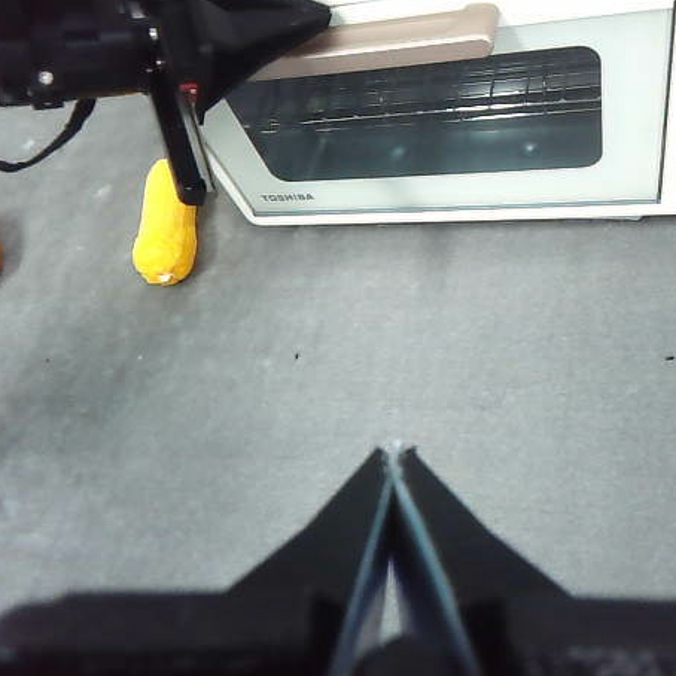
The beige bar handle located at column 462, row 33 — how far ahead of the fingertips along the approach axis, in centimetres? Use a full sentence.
To be level with the beige bar handle located at column 462, row 33, the gripper must still advance 23.2 centimetres.
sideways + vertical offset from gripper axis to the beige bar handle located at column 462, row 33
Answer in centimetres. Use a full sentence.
In gripper coordinates, pointing the fingers straight at the beige bar handle located at column 462, row 33 calls for a shift of 3.1 centimetres right and 8.9 centimetres up.
